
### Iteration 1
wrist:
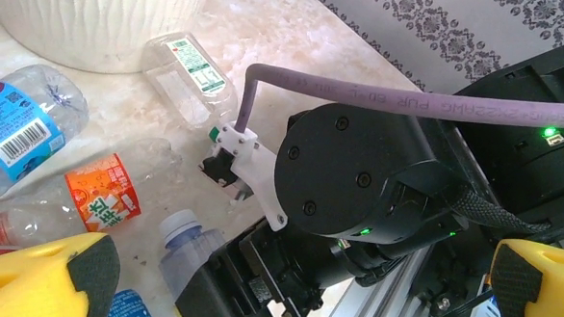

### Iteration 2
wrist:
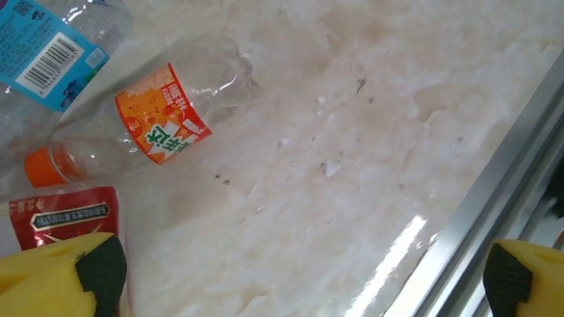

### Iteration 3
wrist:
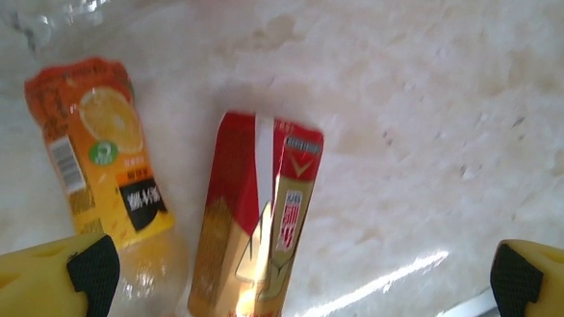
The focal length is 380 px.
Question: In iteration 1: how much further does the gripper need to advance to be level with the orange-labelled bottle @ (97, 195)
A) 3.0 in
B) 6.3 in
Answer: B) 6.3 in

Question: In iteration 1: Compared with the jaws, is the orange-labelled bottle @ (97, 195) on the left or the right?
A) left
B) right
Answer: A) left

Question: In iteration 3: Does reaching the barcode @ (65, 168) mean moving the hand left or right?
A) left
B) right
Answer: A) left

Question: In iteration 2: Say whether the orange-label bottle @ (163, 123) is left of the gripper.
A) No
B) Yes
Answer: B) Yes

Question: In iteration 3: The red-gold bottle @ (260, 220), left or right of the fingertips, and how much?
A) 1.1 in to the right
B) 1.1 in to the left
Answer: B) 1.1 in to the left

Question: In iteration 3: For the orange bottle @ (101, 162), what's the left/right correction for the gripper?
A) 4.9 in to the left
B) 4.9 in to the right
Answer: A) 4.9 in to the left

